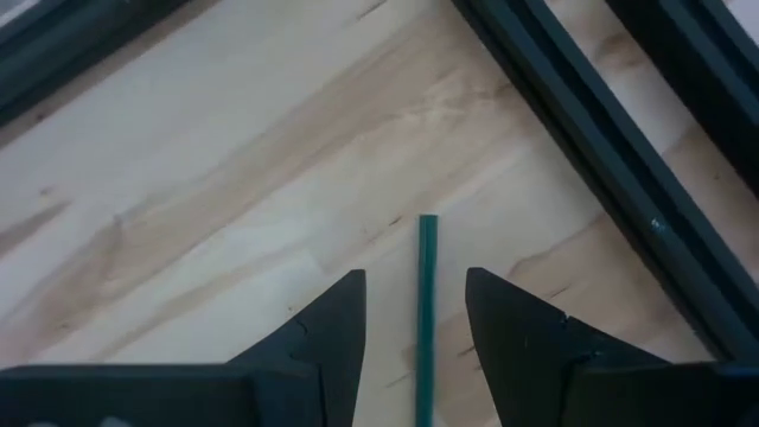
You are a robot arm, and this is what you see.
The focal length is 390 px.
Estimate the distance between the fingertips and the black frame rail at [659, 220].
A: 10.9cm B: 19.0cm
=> A
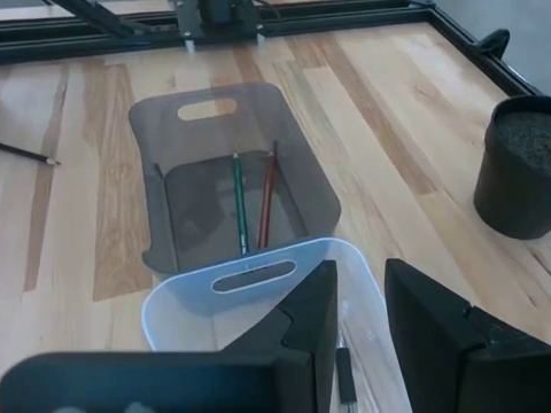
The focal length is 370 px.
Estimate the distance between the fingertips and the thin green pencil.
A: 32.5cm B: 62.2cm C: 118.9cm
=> A
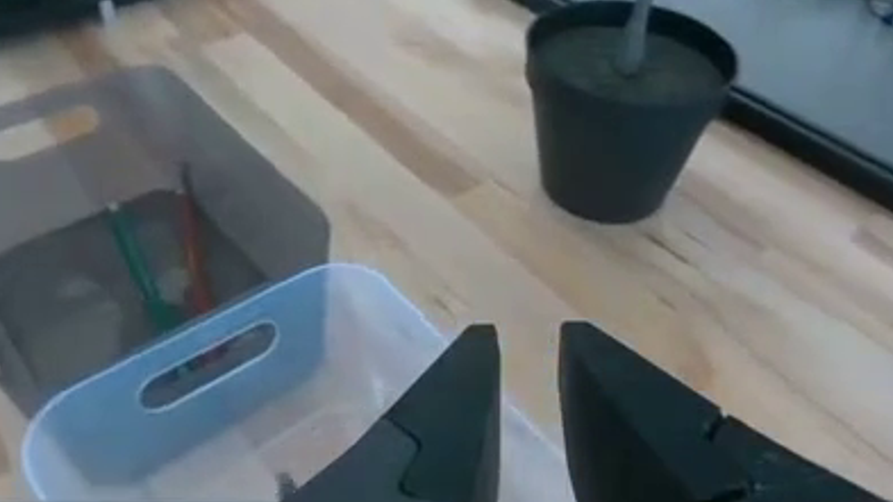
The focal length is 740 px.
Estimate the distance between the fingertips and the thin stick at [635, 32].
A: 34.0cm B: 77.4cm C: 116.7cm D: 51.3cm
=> A
